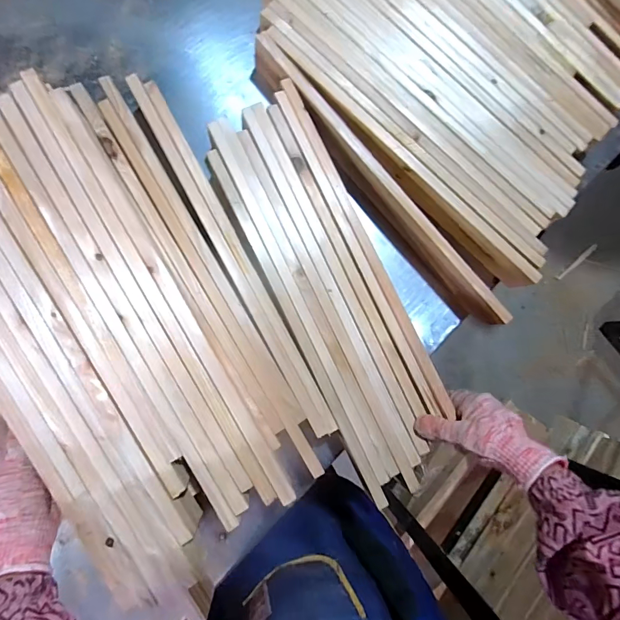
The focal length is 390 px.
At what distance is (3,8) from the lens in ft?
1.718

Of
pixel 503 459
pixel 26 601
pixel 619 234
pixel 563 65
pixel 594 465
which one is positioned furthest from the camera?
pixel 619 234

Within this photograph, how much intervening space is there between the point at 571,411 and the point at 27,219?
1.523m

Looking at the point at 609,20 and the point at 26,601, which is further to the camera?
the point at 609,20

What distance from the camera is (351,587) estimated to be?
1.505 feet

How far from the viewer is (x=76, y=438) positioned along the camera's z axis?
380 mm

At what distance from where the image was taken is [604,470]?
69.3 centimetres

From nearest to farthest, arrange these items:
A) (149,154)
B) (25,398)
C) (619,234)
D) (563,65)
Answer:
(25,398), (149,154), (563,65), (619,234)

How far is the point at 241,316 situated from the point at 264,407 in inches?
4.46

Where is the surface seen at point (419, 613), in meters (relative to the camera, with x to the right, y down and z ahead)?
(0.117, 0.323, 0.412)

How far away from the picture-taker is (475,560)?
0.776m

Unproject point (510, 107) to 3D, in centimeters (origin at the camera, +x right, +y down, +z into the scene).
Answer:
(27.9, -28.2, 53.8)

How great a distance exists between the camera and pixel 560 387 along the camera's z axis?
1.301 meters

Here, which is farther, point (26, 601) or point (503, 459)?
point (503, 459)

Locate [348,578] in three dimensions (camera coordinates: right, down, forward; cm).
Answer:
(4.8, 33.3, 47.9)

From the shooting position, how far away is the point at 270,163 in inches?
19.44

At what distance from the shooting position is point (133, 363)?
39.5 centimetres

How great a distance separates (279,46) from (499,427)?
54.6cm

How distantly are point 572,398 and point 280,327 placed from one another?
1.256m

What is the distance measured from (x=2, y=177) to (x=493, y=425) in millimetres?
591

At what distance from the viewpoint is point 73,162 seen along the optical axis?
40.8cm

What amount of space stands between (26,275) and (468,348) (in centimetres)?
132.1

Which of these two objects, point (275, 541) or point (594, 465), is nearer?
point (275, 541)
